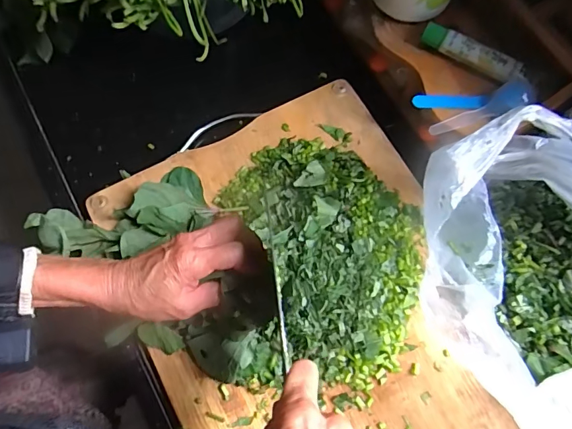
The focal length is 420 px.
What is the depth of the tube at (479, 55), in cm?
43.2
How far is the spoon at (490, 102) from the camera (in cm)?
42.3
